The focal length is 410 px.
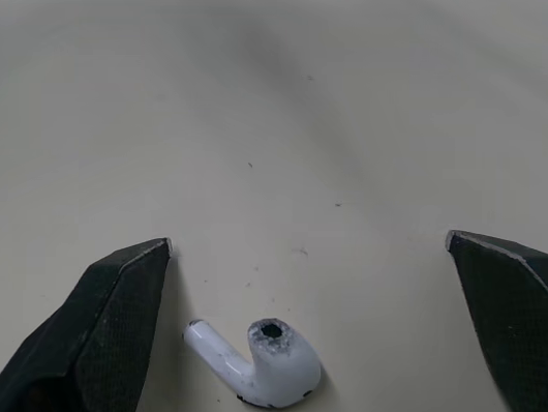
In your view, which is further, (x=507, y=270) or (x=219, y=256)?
(x=219, y=256)

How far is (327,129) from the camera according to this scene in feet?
0.437

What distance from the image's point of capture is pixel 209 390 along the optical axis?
87 mm

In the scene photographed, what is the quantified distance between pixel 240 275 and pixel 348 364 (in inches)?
1.33

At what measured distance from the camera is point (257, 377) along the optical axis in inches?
3.21

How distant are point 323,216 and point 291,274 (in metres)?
0.020

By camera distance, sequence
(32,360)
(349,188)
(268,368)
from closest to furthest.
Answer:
(32,360) → (268,368) → (349,188)

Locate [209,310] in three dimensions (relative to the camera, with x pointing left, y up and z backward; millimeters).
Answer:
(16, -25, -98)

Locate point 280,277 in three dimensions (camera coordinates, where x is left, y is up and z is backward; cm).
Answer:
(-0.2, -1.8, -10.2)

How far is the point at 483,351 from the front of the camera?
0.285 ft

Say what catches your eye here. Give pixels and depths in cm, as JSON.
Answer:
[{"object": "white earbud", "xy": [259, 363], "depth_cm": 8.1}]

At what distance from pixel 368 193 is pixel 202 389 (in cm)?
6.8

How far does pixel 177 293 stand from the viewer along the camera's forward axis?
0.099 meters

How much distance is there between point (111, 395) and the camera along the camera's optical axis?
6.6cm

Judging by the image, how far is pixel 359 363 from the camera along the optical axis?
0.089 metres

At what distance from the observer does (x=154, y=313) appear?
84 mm

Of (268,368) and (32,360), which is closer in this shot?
(32,360)

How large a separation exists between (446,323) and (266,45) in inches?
4.85
